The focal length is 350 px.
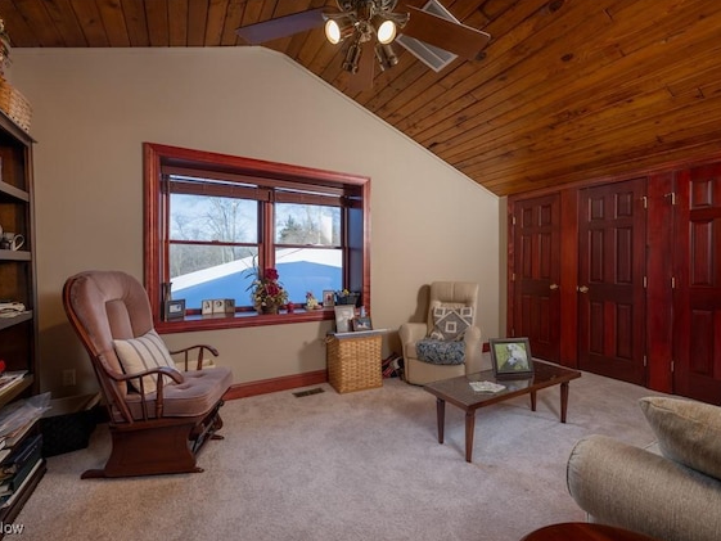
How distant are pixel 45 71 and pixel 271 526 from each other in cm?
329

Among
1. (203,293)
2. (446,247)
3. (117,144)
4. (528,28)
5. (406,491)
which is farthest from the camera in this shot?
(446,247)

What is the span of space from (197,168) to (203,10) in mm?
1184

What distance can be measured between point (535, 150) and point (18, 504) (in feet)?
14.4

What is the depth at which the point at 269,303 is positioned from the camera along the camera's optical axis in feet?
11.0

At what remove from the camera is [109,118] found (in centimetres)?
267

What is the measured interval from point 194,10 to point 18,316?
225 centimetres

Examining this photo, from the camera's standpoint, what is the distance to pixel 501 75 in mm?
2670

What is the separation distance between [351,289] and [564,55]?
8.87ft

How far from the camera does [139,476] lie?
1.96 meters

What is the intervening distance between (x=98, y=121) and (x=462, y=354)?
3.48m

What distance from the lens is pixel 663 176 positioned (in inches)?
123

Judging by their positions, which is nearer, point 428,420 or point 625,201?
point 428,420

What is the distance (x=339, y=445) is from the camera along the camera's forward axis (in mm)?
2288

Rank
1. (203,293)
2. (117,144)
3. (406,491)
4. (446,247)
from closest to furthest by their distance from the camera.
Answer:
(406,491), (117,144), (203,293), (446,247)

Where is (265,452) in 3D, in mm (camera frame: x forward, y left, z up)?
(2205, 594, -1146)

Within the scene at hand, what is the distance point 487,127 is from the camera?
3.30m

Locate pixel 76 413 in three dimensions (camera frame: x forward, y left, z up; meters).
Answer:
(2.29, 1.84, -0.93)

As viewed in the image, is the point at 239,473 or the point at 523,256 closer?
the point at 239,473

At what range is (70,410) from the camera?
97.0 inches

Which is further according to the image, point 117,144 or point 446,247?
point 446,247

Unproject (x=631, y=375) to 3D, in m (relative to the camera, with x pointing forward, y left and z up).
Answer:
(3.37, -2.64, -1.02)

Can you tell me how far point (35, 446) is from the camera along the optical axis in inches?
74.0
